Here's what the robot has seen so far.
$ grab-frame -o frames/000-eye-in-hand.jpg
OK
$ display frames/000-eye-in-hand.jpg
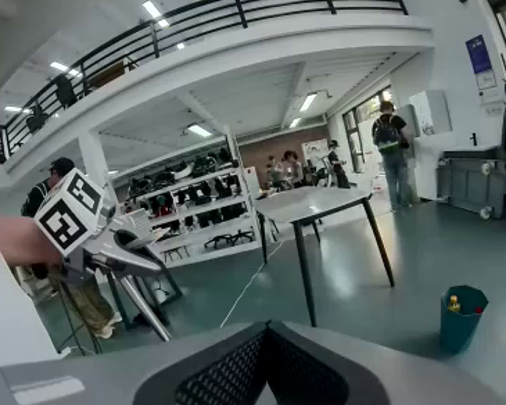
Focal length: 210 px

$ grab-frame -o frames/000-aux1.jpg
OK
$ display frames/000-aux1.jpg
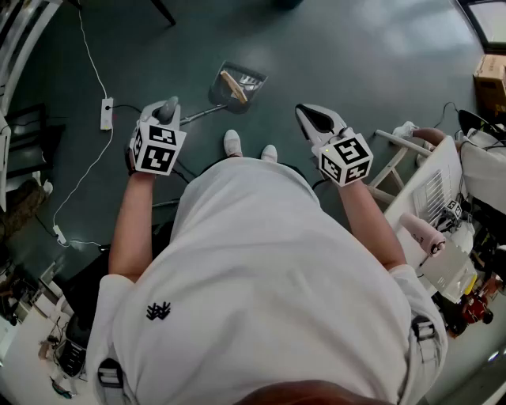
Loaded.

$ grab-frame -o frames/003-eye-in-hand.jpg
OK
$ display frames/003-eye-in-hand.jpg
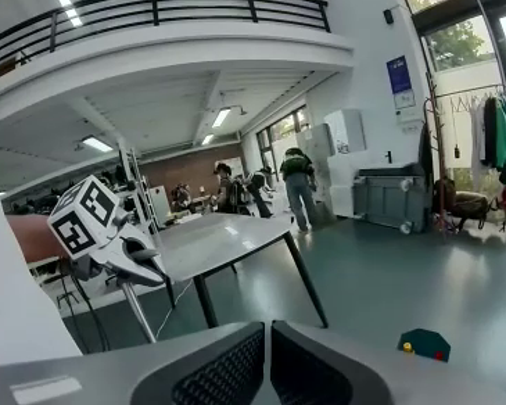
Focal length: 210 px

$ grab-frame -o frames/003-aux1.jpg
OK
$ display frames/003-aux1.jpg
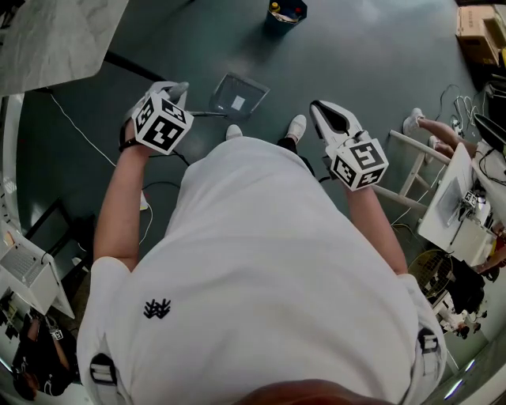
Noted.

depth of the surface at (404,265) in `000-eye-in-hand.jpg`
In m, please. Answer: 1.45 metres
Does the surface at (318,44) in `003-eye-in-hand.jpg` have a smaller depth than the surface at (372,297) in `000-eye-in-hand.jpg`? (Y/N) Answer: N
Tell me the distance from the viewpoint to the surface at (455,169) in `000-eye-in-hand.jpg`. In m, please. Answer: 2.06 metres
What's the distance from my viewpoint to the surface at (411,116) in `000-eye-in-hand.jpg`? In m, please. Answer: 2.77 metres
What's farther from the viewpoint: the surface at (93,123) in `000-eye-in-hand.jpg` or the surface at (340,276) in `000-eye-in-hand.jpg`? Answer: The surface at (93,123) in `000-eye-in-hand.jpg`
